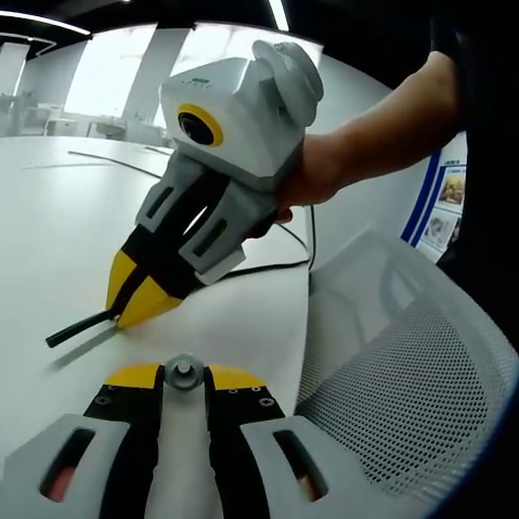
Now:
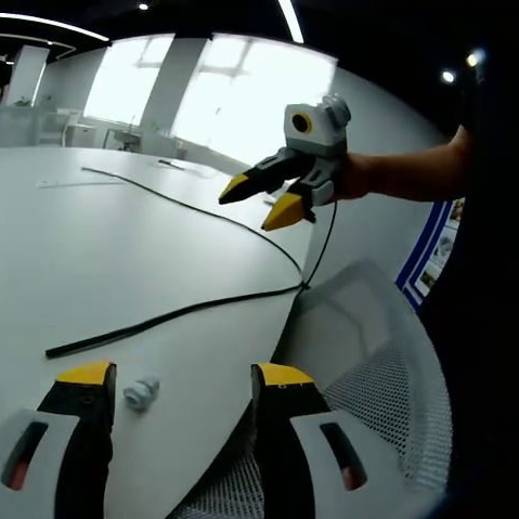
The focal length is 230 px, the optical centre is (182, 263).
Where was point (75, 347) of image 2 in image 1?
[78, 333]
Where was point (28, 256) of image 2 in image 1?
[14, 231]
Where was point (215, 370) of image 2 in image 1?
[250, 348]
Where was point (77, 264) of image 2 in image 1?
[72, 238]
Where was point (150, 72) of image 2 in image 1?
[131, 63]
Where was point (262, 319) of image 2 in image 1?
[282, 292]
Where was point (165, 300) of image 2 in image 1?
hidden
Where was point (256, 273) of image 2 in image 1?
[264, 248]
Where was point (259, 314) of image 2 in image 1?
[278, 287]
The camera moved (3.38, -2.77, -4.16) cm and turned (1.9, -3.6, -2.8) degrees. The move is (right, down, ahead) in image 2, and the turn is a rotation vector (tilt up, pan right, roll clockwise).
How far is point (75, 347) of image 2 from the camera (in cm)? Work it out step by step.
Same point in image 1: (78, 333)
Lens distortion: too large to triangulate
Depth ~ 18.6 cm
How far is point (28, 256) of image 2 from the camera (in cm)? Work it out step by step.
Same point in image 1: (14, 231)
Lens distortion: too large to triangulate
Depth ~ 26.1 cm
